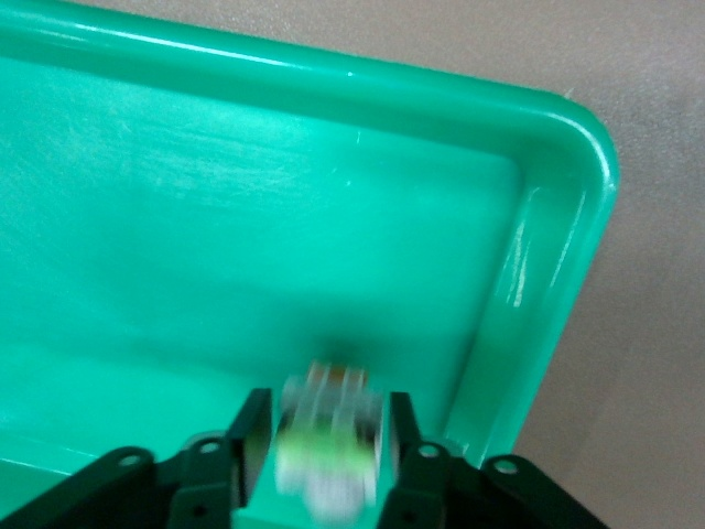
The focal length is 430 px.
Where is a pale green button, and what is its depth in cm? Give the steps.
Location: (326, 447)
Opposite edges: (276, 438), (380, 452)
Size in pixels = √((380 - 276)² + (452 - 438)²) = 105 px
Real size ≈ 3.5 cm
Distance from the camera = focal length · real size / size in pixels = 430 · 3.5 / 105 = 14.3 cm
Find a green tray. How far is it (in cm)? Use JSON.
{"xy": [275, 220], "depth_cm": 16.9}
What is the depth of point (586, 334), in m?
0.176
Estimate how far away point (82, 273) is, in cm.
18.7
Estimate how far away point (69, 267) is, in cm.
18.6
